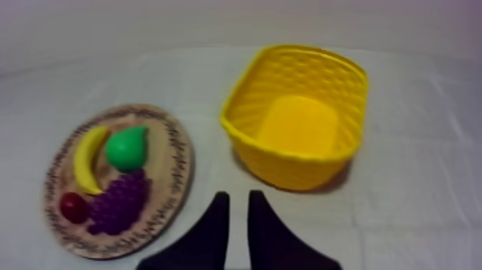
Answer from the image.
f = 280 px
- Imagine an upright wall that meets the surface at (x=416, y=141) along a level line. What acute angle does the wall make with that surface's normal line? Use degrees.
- Approx. 0°.
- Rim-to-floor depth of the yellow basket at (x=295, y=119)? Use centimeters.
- Approx. 10.8 centimeters.
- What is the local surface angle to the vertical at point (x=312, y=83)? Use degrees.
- Approx. 10°.
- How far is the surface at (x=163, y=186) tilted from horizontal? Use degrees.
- Approx. 8°.
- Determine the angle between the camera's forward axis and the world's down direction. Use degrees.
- Approx. 39°.
